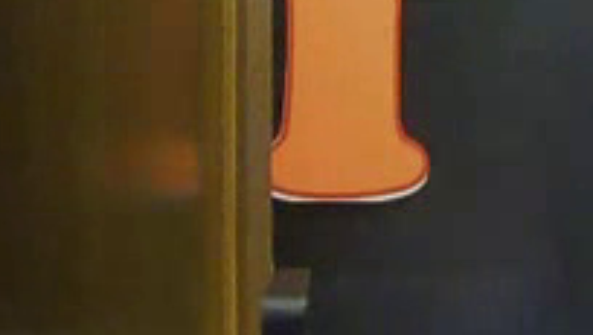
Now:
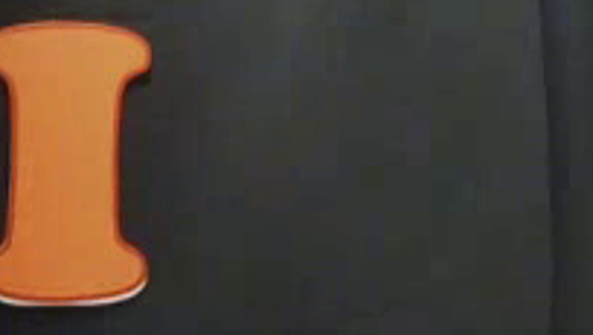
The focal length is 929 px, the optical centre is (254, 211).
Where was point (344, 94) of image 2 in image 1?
out of view
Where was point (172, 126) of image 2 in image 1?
[453, 16]
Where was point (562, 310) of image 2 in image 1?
out of view
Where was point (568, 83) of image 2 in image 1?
out of view
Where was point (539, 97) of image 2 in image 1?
out of view
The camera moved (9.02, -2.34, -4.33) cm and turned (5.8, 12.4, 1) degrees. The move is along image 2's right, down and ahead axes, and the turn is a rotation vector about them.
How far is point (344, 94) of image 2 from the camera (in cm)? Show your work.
In image 1: out of view, so can't triangulate
Depth ≈ 103.5 cm
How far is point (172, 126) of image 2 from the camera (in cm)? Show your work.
In image 1: (453, 16)
Lens distortion: too large to triangulate
Depth ≈ 98.9 cm
